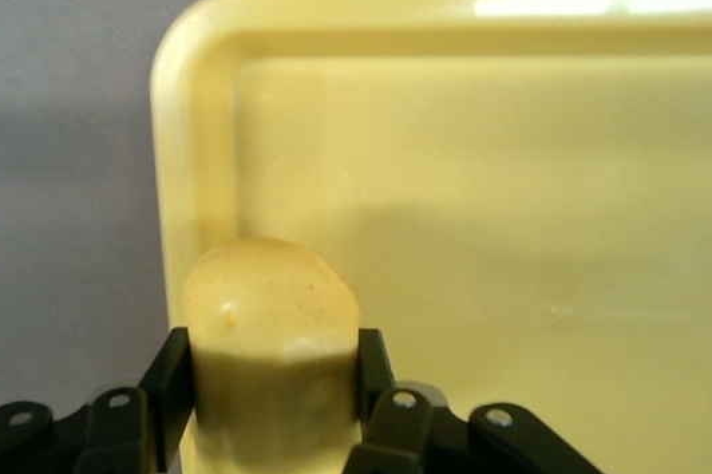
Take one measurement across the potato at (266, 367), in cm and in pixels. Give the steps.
Real size ≈ 4.3 cm
Endpoints: (193, 367), (356, 367)
Size in pixels = 356 − 193 = 163 px
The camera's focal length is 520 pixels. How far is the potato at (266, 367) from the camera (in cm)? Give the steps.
Depth = focal length × real size ÷ size in pixels = 520 × 4.3 ÷ 163 = 13.7 cm
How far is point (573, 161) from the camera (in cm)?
21.0
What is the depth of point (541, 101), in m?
0.21
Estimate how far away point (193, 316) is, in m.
0.14
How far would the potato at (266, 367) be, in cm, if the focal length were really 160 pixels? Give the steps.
Depth = focal length × real size ÷ size in pixels = 160 × 4.3 ÷ 163 = 4.2 cm
